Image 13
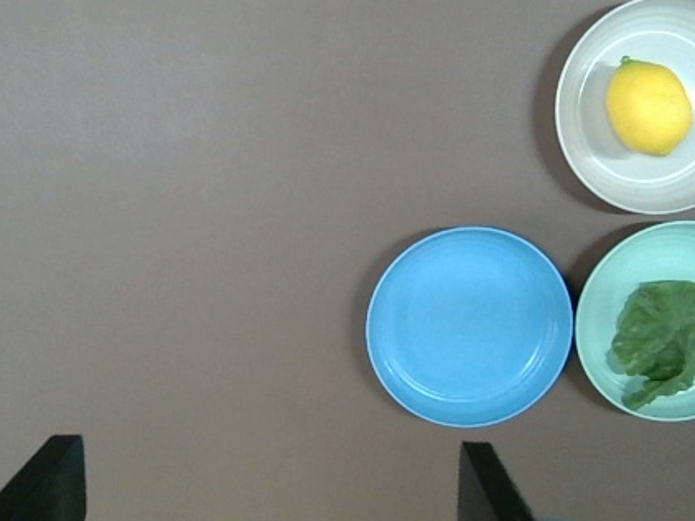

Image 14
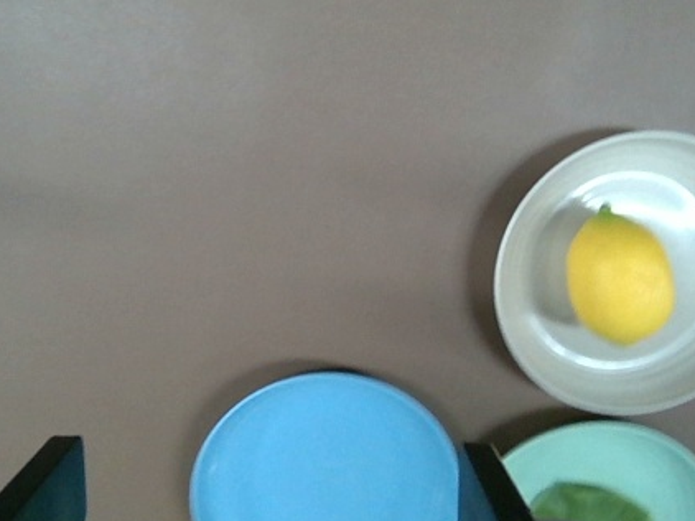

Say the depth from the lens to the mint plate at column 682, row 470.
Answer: Roughly 0.467m from the viewpoint.
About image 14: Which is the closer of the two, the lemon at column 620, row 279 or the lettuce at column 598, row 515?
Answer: I'd say the lemon.
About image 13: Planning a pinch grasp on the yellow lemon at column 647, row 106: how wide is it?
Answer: Looks like 0.073m.
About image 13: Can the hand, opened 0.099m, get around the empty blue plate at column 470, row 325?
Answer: no
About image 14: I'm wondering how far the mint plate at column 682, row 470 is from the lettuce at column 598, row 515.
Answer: roughly 0.070m
